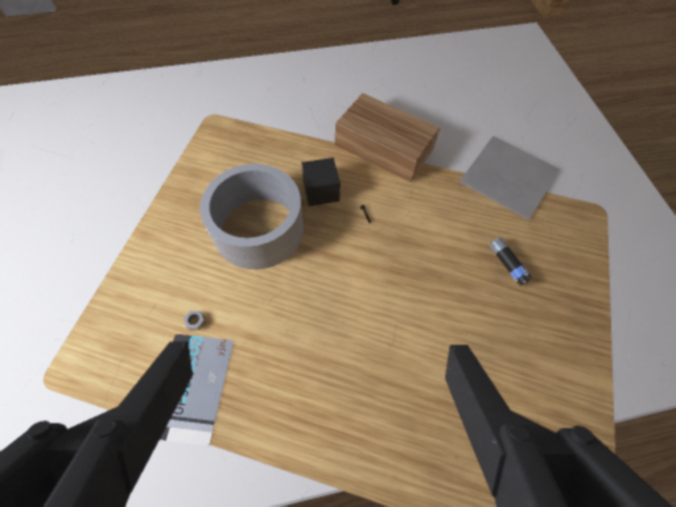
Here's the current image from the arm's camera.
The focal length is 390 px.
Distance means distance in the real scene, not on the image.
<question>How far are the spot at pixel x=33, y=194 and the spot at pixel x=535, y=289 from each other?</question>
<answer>about 20.9 inches</answer>
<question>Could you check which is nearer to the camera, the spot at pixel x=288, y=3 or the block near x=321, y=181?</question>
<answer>the block near x=321, y=181</answer>
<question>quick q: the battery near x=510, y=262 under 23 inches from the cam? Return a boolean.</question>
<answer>true</answer>
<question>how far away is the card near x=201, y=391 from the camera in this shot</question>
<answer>about 13.1 inches</answer>
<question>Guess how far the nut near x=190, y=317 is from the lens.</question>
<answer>about 14.1 inches</answer>
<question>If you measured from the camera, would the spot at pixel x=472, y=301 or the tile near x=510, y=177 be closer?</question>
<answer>the spot at pixel x=472, y=301</answer>
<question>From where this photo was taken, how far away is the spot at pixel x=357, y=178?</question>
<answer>about 17.3 inches</answer>
